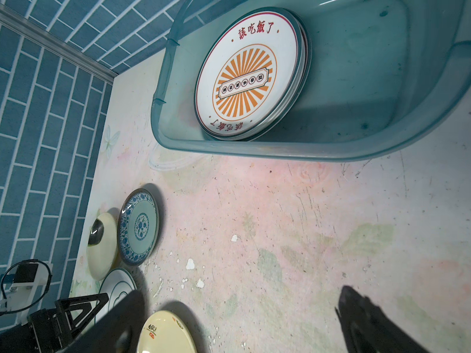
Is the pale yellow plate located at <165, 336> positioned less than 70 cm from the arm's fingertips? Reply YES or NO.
YES.
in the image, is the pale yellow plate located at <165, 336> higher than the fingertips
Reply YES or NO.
NO.
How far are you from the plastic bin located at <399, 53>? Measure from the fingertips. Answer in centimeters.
28.6 cm.
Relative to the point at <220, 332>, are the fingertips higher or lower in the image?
Higher.
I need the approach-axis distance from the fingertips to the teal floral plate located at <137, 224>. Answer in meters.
0.290 m.
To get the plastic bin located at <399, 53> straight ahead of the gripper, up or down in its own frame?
Up.
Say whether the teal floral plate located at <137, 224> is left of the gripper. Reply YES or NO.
YES.
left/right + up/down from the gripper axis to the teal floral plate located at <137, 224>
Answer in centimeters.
Left: 21.8 cm, down: 18.7 cm.
